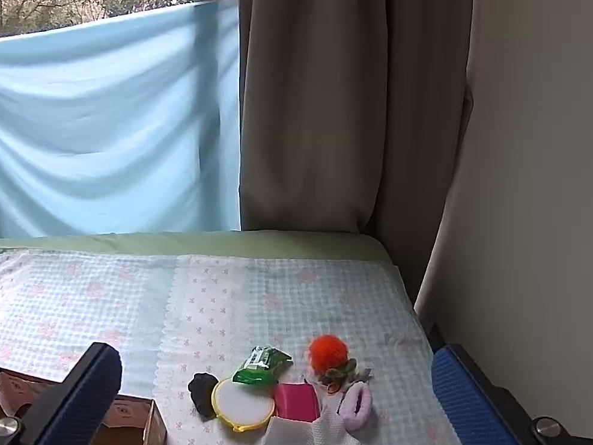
After trading the spots of the lilac scrunchie and the green packet at <262, 364>, which way would the green packet at <262, 364> have moved in the picture, left or right?

right

If the green packet at <262, 364> is going to bump into the lilac scrunchie by moving sideways, it has to move which way in the picture, right or left?

right

